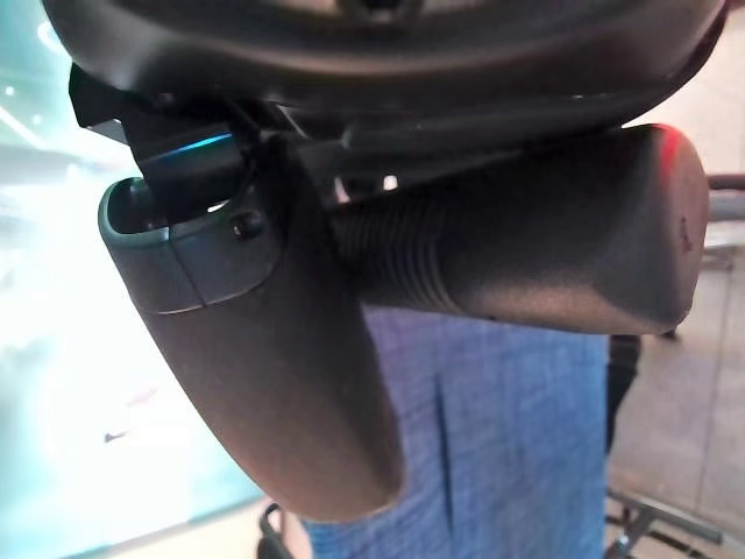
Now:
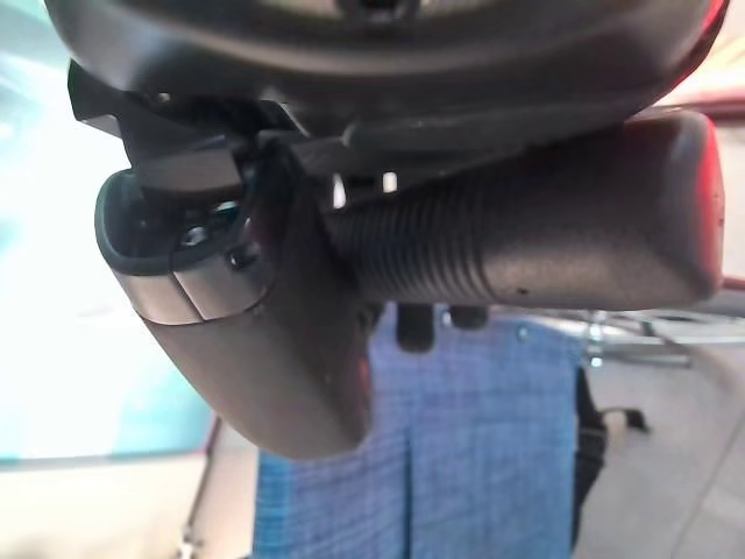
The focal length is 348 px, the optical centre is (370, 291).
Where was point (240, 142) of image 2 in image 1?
on the gripper
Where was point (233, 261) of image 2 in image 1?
moved
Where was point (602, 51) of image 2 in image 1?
on the gripper
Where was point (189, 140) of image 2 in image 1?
on the gripper
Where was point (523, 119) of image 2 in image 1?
on the gripper
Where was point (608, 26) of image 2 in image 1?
on the gripper
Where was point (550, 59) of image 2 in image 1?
on the gripper
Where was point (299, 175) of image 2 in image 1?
on the gripper
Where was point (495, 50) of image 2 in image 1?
on the gripper
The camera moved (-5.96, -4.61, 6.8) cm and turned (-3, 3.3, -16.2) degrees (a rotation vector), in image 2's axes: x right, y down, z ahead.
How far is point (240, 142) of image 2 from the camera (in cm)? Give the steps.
Same point in image 1: it moves with the camera, so can't triangulate
Estimated depth ≈ 5.2 cm
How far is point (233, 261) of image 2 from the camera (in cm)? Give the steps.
Same point in image 1: it moved, so can't triangulate
Estimated depth ≈ 5.0 cm
